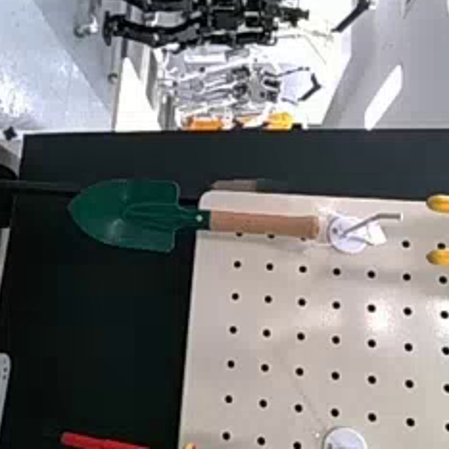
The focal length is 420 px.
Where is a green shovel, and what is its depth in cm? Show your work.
Pixel: (135, 213)
Edge pixels: (71, 216), (315, 216)
Apparent size = 315 - 71 = 244 px
Actual size ≈ 21.0 cm
Distance from the camera = focal length * actual size / apparent size = 420 * 21.0 / 244 = 36.1 cm
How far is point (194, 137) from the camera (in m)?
0.51
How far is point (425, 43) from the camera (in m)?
2.49
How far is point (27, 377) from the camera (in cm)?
48.3
